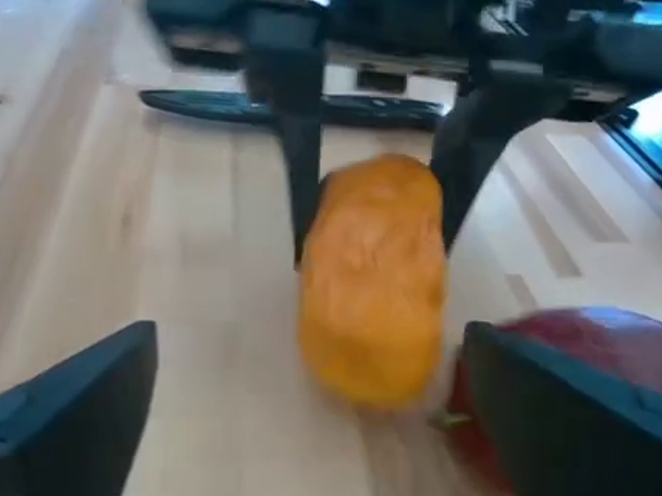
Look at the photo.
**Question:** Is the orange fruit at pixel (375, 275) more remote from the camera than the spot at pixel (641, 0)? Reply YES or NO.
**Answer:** NO.

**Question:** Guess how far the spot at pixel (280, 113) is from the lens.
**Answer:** 17 cm.

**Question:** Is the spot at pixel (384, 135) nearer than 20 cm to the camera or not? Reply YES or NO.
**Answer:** NO.

